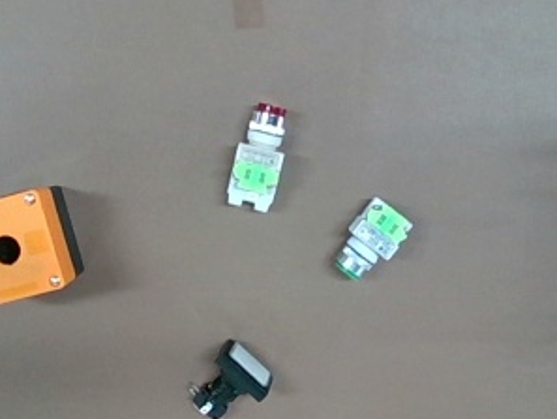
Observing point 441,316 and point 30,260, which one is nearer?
point 30,260

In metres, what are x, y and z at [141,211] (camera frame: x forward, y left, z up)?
(0.598, 0.114, -0.002)

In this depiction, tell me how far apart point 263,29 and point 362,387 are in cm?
30.8

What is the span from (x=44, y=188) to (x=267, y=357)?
0.754ft

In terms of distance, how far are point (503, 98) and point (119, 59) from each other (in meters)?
0.310

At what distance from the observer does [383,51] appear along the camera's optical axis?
588 mm

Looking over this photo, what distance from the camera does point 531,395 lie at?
620 mm

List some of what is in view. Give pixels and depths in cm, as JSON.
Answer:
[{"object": "red button", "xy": [259, 156], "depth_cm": 56.9}, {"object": "orange box", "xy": [15, 248], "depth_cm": 54.6}]

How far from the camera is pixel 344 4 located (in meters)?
0.584

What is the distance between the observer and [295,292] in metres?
0.608

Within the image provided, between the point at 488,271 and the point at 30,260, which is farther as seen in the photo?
the point at 488,271

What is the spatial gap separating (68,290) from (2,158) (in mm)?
121

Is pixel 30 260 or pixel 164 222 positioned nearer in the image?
pixel 30 260

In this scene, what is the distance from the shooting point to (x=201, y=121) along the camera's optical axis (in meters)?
0.591

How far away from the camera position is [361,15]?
0.585 metres

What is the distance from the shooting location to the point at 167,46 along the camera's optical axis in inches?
23.01

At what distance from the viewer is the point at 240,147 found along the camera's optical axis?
569 millimetres

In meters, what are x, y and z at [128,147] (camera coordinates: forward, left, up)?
(0.592, 0.123, 0.050)
